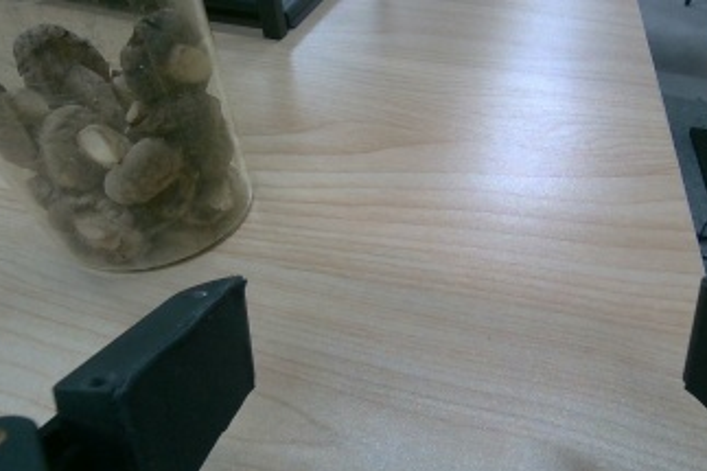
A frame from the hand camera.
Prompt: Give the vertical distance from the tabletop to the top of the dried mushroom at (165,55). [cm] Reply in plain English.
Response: Its top is 6.6cm up.

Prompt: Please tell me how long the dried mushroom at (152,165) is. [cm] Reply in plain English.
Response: I'd put the dried mushroom at (152,165) at 2.1cm.

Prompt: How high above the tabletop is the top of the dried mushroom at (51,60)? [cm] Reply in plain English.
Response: It reaches 6.9cm.

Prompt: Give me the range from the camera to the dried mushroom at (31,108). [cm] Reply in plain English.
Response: It's roughly 11.3cm from the lens.

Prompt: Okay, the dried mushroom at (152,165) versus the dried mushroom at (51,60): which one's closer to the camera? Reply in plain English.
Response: The dried mushroom at (51,60), by the look of it.

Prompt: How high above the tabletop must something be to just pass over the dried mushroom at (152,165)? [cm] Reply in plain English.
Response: Its top is 4.0cm up.

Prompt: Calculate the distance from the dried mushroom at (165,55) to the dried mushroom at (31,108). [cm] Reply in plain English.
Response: I get 3.3cm.

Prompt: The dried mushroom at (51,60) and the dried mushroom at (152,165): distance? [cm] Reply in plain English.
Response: ~3.2cm

